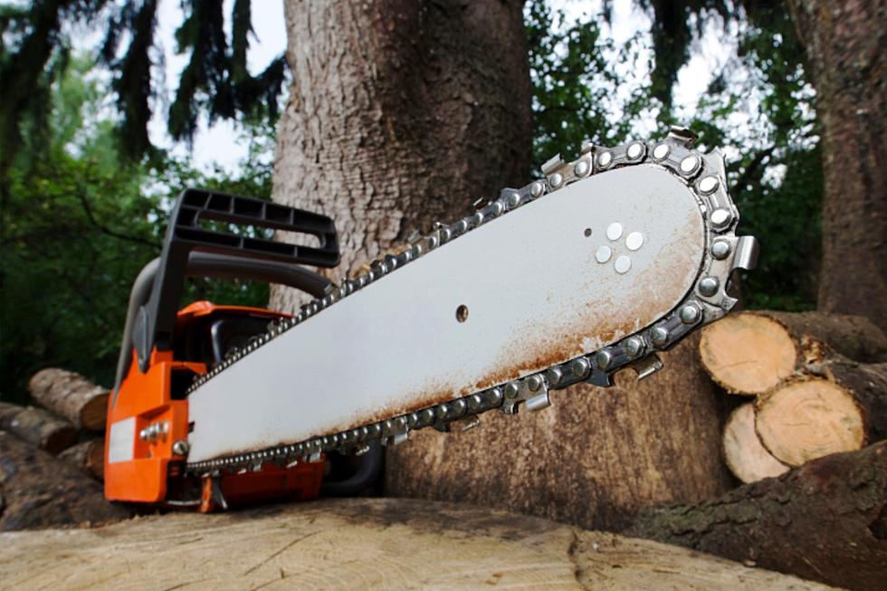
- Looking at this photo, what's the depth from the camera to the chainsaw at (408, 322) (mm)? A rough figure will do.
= 589
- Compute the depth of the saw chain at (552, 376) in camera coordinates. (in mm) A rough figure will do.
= 503
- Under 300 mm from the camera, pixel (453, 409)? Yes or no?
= No.
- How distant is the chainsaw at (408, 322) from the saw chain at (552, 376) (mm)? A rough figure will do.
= 128
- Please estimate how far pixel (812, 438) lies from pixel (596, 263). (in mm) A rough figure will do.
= 369
